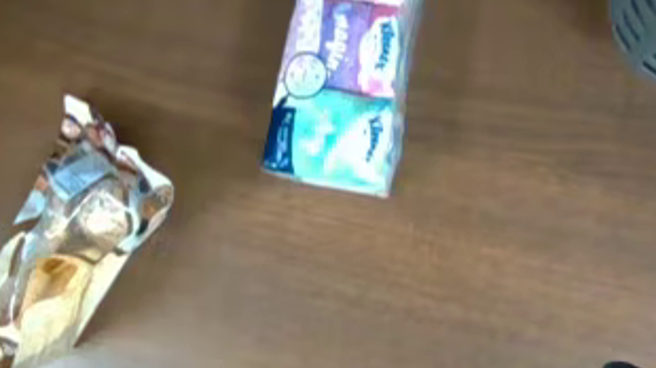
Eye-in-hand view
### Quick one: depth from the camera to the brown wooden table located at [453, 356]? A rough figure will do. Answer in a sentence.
The depth is 17 inches.

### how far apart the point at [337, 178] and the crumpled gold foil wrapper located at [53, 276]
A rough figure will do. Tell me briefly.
Close to 8 inches.

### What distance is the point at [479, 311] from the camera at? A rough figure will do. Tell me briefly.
17 inches, roughly.

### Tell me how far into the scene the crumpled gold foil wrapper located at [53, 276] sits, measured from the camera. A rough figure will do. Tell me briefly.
Roughly 17 inches.

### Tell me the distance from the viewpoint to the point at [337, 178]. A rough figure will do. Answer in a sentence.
The camera is 16 inches from the point at [337, 178].

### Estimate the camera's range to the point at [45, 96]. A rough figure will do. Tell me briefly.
Somewhere near 19 inches.

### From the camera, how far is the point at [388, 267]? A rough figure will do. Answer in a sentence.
The depth is 17 inches.

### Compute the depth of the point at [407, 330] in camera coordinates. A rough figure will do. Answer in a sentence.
The depth is 17 inches.

